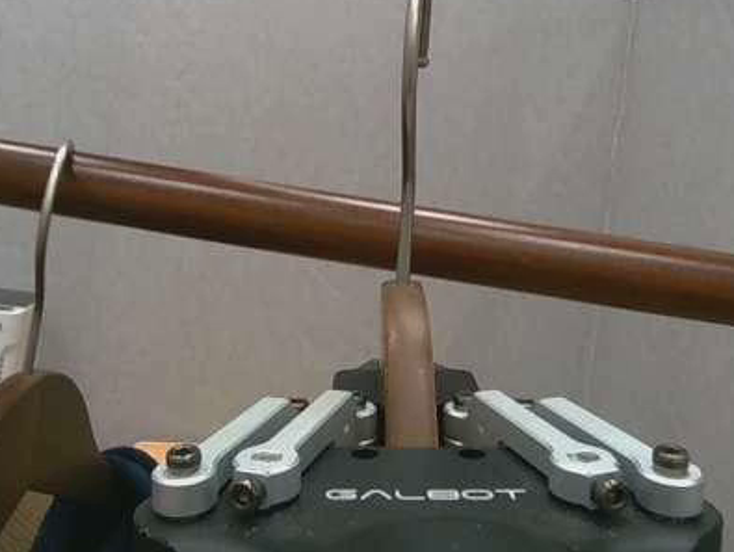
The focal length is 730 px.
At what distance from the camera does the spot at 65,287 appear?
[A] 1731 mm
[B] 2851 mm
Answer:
[A] 1731 mm
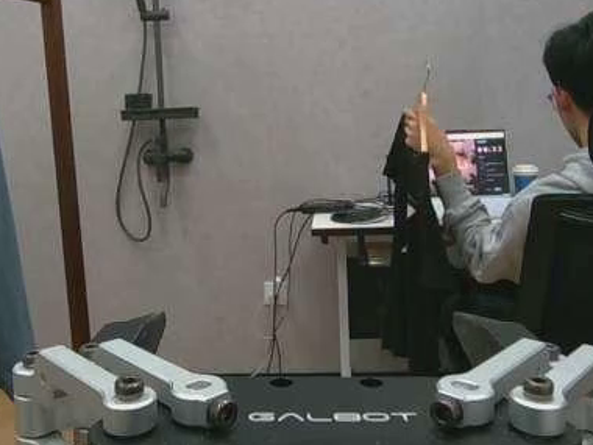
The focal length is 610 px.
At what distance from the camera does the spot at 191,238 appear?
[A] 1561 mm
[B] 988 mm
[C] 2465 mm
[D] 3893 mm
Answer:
[C] 2465 mm
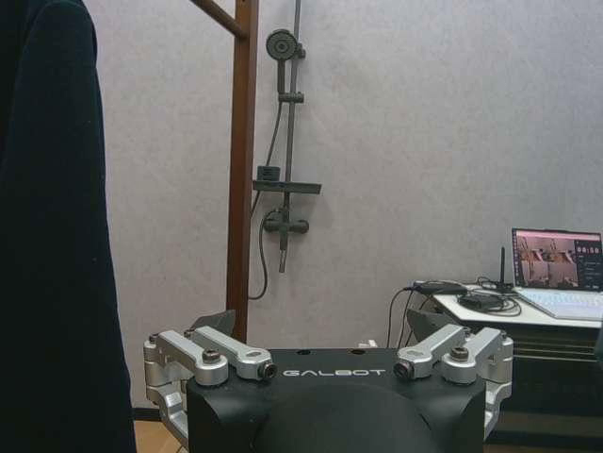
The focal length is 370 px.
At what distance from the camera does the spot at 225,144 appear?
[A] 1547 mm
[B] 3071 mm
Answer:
[A] 1547 mm
